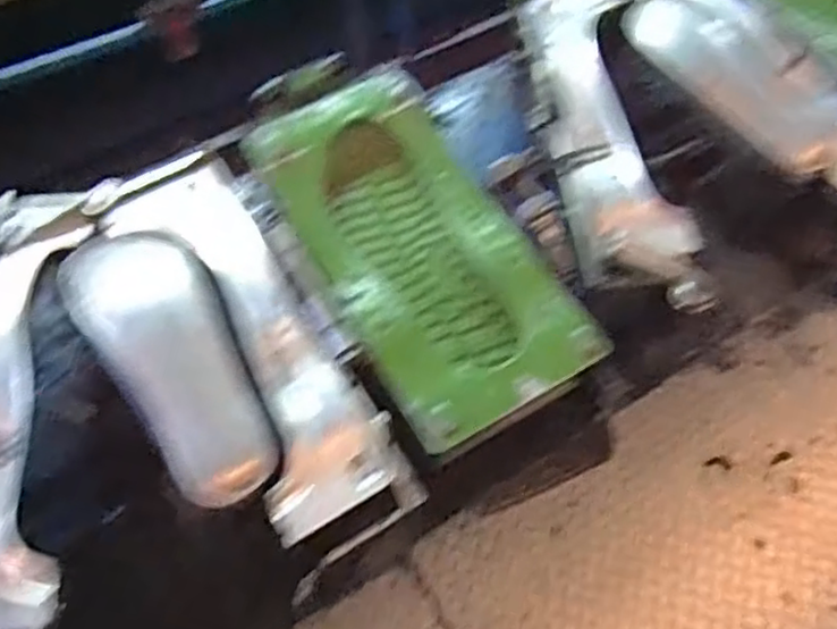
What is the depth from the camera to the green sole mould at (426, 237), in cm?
72.1
